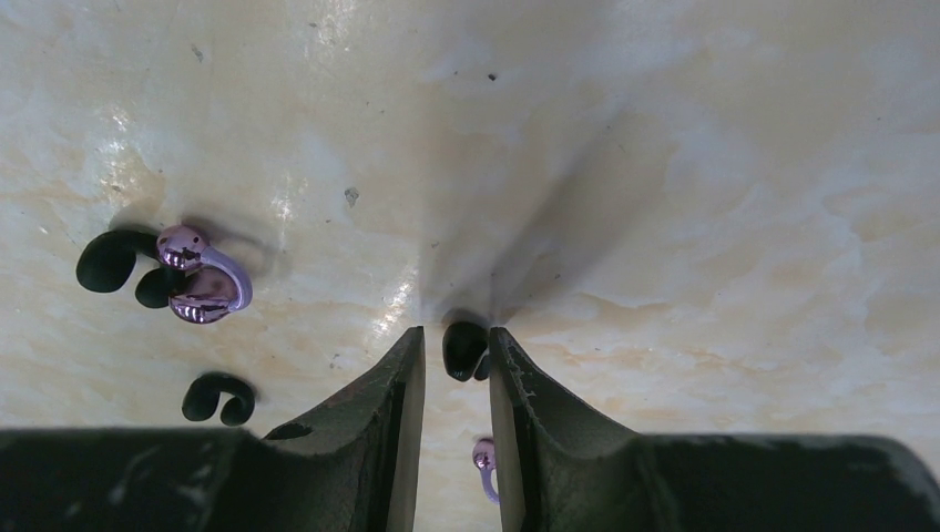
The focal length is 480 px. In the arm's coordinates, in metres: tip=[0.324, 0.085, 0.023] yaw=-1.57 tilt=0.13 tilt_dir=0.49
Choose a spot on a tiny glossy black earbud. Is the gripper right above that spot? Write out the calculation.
Tiny glossy black earbud: pixel (465, 335)
Going straight down, the gripper lands at: (457, 334)
Gap right in the image ≈ 0.002 m
Gap up in the image ≈ -0.001 m
Image right, in the arm's axes = (cos(yaw), sin(yaw)) = (cos(-1.57), sin(-1.57)) = (0.001, -1.000)
Image up, in the arm's axes = (-sin(yaw), cos(yaw)) = (1.000, 0.001)
Move = gap right × image right + gap up × image up = 0.002 × (0.001, -1.000) + (-0.001) × (1.000, 0.001) = (-0.001, -0.002) m
Target = tip + move = (0.324, 0.085) + (-0.001, -0.002) = (0.323, 0.083) m
Distance to move = √((-0.001)² + (-0.002)²) = 0.002 m
Lined up (within 0.02 m)? 0.002 < 0.02, so yes
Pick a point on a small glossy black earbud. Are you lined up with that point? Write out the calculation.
Small glossy black earbud: pixel (213, 382)
Going straight down, the gripper lands at: (457, 334)
Gap right in the image ≈ -0.099 m
Gap up in the image ≈ -0.048 m
Image right, in the arm's axes = (cos(yaw), sin(yaw)) = (cos(-1.57), sin(-1.57)) = (0.001, -1.000)
Image up, in the arm's axes = (-sin(yaw), cos(yaw)) = (1.000, 0.001)
Move = gap right × image right + gap up × image up = -0.099 × (0.001, -1.000) + (-0.048) × (1.000, 0.001) = (-0.048, 0.099) m
Target = tip + move = (0.324, 0.085) + (-0.048, 0.099) = (0.276, 0.184) m
Distance to move = √((-0.048)² + 0.099²) = 0.110 m
Lined up (within 0.02 m)? 0.110 ≥ 0.02, so no
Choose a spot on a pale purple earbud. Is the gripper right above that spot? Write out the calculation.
Pale purple earbud: pixel (216, 294)
Going straight down, the gripper lands at: (457, 334)
Gap right in the image ≈ -0.070 m
Gap up in the image ≈ 0.017 m
Image right, in the arm's axes = (cos(yaw), sin(yaw)) = (cos(-1.57), sin(-1.57)) = (0.001, -1.000)
Image up, in the arm's axes = (-sin(yaw), cos(yaw)) = (1.000, 0.001)
Move = gap right × image right + gap up × image up = -0.070 × (0.001, -1.000) + 0.017 × (1.000, 0.001) = (0.017, 0.070) m
Target = tip + move = (0.324, 0.085) + (0.017, 0.070) = (0.341, 0.155) m
Distance to move = √(0.017² + 0.070²) = 0.072 m
Lined up (within 0.02 m)? 0.072 ≥ 0.02, so no
